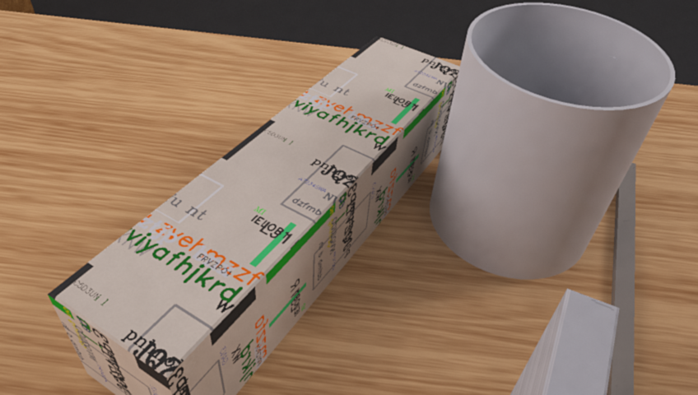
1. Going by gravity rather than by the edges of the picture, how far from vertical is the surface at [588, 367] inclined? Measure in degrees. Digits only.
90
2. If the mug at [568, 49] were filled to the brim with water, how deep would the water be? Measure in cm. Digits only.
8.9
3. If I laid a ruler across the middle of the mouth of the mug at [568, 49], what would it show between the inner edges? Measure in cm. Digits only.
7.4
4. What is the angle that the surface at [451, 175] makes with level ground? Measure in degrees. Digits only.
90
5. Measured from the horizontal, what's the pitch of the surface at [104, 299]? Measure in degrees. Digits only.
0
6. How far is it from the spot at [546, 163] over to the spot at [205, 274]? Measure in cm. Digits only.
12.7
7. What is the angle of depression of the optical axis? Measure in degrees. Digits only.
44
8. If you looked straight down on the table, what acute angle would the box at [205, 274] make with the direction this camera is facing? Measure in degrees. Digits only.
29
